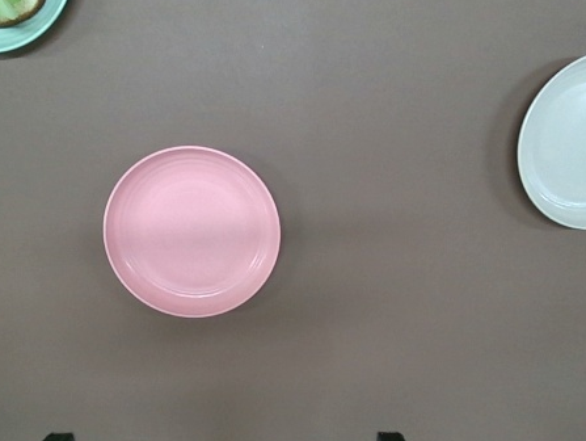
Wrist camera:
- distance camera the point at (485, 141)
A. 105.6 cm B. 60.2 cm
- B. 60.2 cm
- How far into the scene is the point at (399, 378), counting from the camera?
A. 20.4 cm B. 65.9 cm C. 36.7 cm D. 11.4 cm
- B. 65.9 cm
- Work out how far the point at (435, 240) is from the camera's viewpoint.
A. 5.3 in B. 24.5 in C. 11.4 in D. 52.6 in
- B. 24.5 in
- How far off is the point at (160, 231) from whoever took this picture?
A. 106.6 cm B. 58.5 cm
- B. 58.5 cm
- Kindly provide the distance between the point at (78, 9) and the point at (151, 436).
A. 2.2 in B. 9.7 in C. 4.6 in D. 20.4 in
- D. 20.4 in
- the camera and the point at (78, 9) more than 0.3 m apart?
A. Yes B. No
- A. Yes
